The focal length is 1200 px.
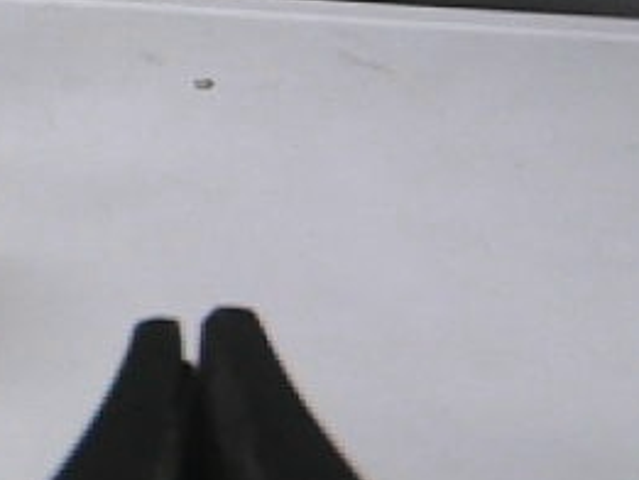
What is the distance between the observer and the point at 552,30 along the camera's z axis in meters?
0.58

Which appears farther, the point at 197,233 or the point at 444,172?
the point at 444,172

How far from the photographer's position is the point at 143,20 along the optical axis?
54.9 cm

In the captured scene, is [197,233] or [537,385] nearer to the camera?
[537,385]

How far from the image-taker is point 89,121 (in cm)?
47.3

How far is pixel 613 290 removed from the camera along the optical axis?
42.2 cm

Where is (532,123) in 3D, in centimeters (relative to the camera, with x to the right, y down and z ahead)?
(8.7, -4.8, 50.7)

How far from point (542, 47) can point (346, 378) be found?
0.25 m

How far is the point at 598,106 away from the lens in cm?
52.4

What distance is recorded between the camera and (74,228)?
0.41 metres

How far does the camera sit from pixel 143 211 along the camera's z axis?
0.43 metres

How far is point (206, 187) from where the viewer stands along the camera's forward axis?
444 mm

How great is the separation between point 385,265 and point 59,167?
0.414ft

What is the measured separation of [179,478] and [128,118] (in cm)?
40.2

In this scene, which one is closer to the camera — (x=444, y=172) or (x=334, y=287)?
(x=334, y=287)

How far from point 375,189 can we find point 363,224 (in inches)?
0.90

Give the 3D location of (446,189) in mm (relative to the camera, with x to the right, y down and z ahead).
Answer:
(47, -19, 460)

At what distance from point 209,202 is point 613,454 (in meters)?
0.16

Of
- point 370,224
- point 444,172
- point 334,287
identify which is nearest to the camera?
point 334,287

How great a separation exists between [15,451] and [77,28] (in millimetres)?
256

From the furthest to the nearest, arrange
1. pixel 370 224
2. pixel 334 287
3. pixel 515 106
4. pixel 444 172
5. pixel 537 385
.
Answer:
1. pixel 515 106
2. pixel 444 172
3. pixel 370 224
4. pixel 334 287
5. pixel 537 385

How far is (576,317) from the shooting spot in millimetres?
407

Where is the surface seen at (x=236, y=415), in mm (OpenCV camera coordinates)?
(-6, 13, 94)
